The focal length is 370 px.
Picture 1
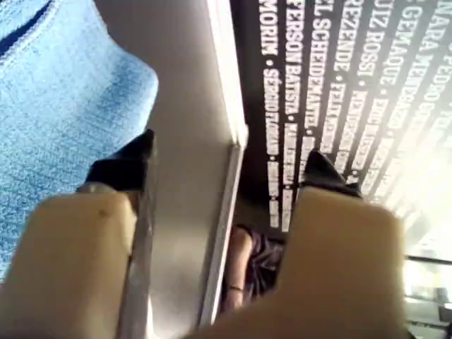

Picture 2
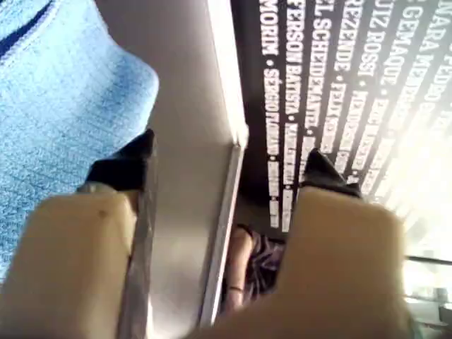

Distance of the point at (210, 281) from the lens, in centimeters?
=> 59
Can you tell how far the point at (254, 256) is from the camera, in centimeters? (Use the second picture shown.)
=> 107
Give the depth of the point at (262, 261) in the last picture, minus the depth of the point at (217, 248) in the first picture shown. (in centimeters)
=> 45
